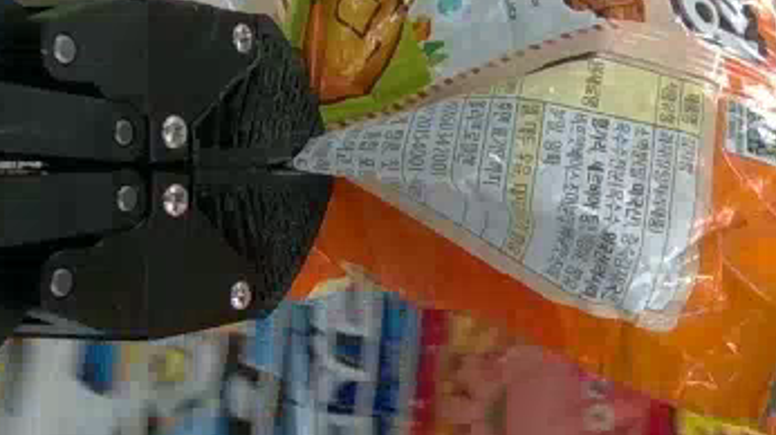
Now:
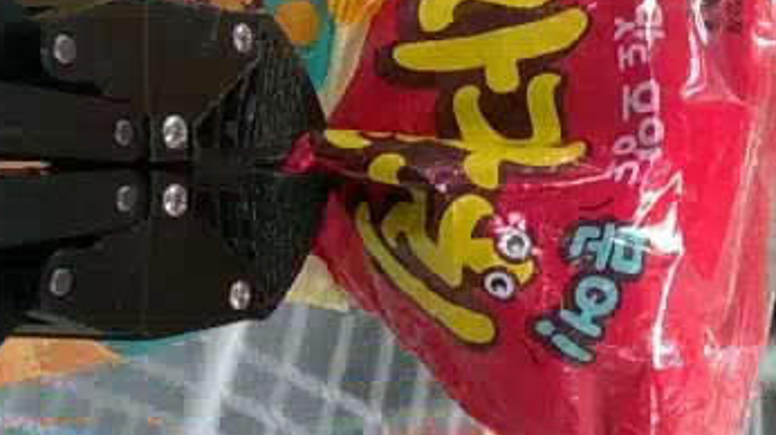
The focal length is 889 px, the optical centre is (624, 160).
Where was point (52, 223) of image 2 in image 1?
on the gripper
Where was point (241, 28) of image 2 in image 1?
on the gripper
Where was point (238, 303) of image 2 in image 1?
on the gripper
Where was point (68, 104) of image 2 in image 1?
on the gripper
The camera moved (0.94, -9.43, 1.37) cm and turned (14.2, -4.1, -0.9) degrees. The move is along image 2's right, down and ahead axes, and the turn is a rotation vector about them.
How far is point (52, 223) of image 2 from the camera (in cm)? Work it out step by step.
Same point in image 1: it moves with the camera, so can't triangulate
Depth: about 10.9 cm
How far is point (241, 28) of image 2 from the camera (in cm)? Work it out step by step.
Same point in image 1: it moves with the camera, so can't triangulate
Depth: about 14.4 cm
